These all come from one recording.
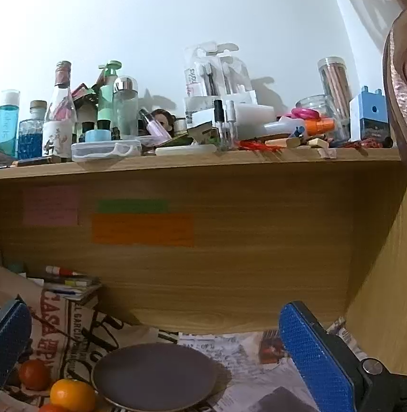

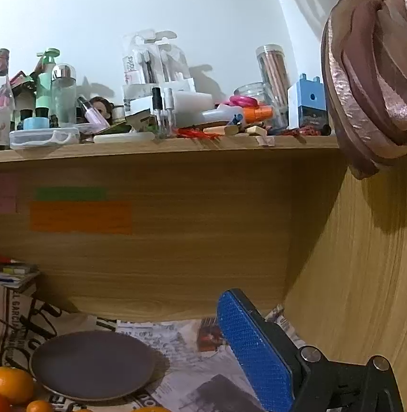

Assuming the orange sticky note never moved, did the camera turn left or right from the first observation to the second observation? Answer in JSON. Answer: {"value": "right"}
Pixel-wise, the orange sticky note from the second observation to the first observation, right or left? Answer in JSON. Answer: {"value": "right"}
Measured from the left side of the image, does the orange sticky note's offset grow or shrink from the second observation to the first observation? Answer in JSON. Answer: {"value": "grow"}
